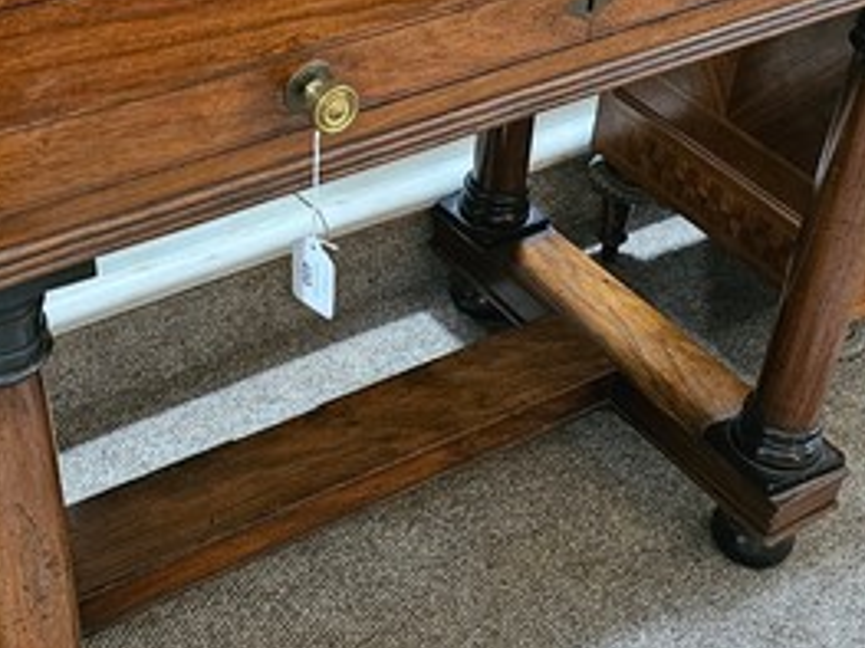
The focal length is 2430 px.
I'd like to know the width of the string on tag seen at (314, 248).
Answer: 3 cm
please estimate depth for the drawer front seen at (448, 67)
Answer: 160 cm
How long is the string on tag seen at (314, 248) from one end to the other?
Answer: 12 cm
